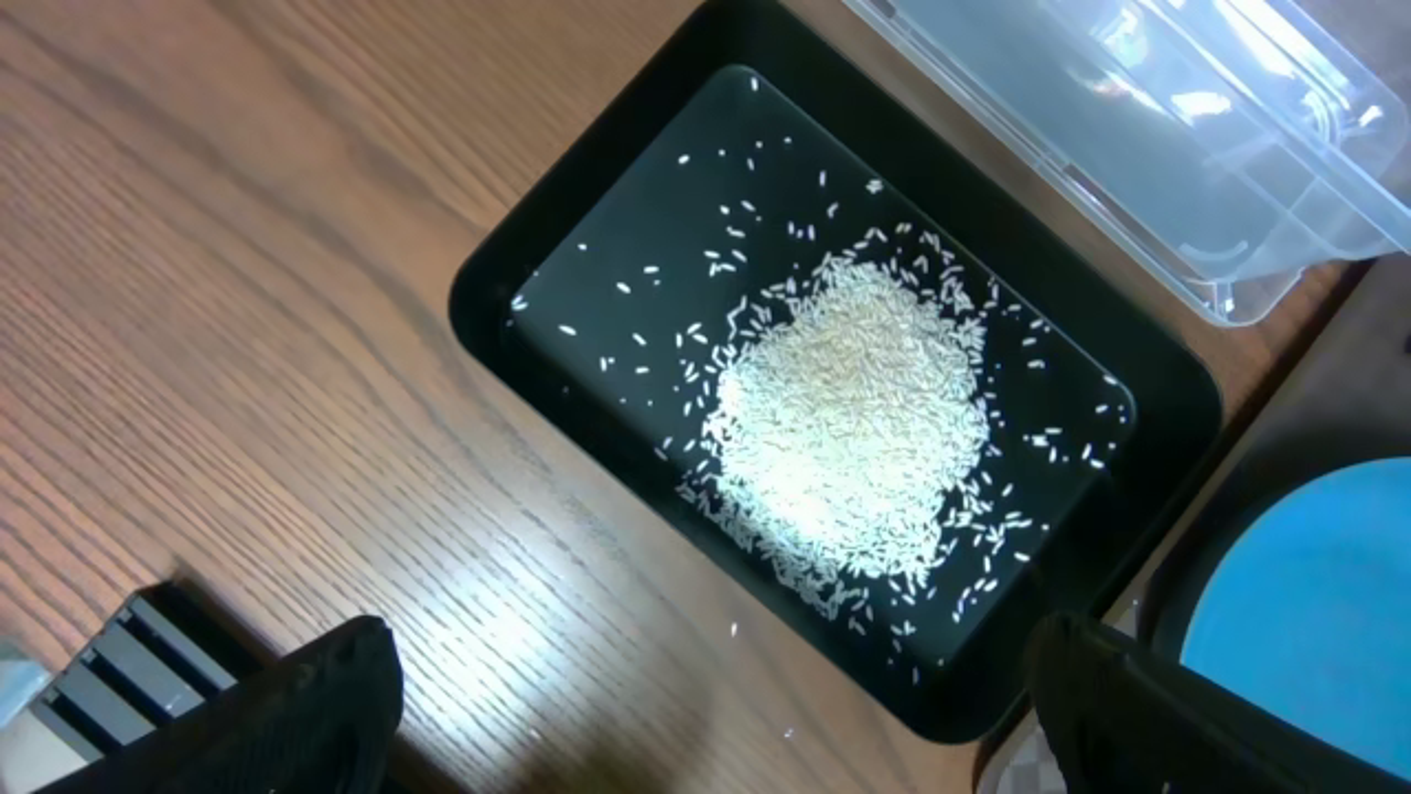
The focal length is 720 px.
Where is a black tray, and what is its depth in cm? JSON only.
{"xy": [741, 78], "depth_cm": 32.2}
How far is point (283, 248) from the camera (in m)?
0.308
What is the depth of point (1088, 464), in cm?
31.6
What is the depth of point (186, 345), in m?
0.304
